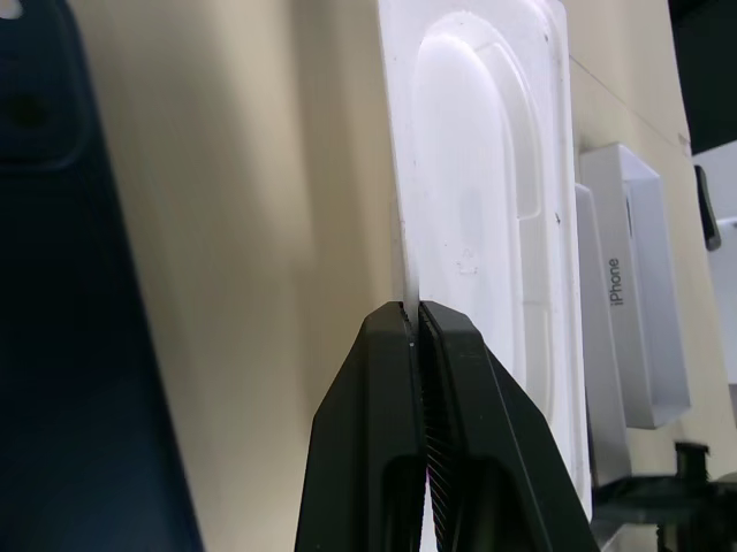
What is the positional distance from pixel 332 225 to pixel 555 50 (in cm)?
9.9

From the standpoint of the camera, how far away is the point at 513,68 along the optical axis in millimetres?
148

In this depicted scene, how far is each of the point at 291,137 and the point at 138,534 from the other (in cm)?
10.5

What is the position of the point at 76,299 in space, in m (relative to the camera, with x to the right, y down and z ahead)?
(-0.058, 0.004, 0.090)

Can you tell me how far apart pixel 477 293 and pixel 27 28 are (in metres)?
0.127

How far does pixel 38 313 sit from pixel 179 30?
2.98 inches

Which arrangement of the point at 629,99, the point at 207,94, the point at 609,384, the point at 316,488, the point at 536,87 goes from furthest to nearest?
the point at 629,99, the point at 609,384, the point at 536,87, the point at 207,94, the point at 316,488

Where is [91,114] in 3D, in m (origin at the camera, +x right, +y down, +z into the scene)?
(-0.058, -0.034, 0.094)

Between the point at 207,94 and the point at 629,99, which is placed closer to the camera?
the point at 207,94

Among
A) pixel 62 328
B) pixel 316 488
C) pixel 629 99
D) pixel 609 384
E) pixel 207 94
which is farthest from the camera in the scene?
pixel 629 99

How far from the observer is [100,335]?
9.2 centimetres

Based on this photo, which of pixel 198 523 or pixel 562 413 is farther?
pixel 562 413

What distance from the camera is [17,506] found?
81 millimetres

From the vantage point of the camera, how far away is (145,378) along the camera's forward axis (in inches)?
3.84

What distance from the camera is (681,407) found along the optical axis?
31.5 cm

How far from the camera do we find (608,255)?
282 millimetres

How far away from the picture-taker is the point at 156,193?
0.104 metres

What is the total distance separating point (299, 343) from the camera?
0.127m

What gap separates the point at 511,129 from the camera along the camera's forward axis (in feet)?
0.500

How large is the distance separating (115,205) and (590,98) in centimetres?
32.5

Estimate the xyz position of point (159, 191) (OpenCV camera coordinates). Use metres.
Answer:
(-0.049, -0.020, 0.105)

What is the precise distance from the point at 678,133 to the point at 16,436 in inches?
25.28

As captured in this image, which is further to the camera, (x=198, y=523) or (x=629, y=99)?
(x=629, y=99)
